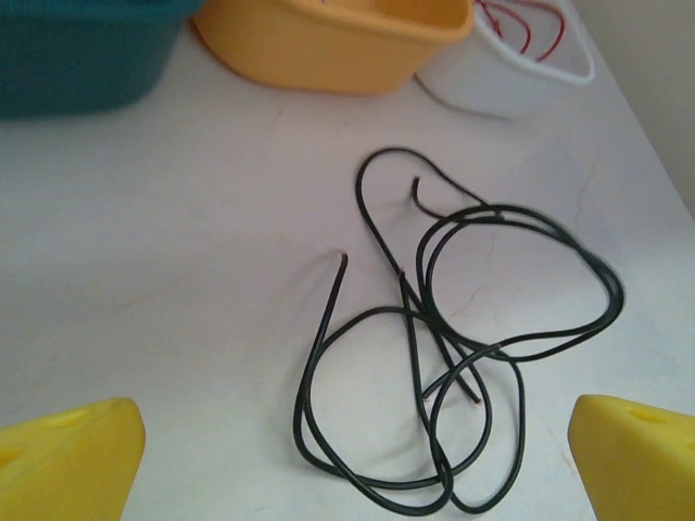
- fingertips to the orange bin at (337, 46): 0.177 m.
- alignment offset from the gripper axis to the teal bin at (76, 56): 0.089 m left, 0.072 m up.
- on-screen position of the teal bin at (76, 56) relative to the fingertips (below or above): Above.
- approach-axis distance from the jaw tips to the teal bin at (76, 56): 0.080 m.
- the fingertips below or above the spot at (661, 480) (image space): Above.
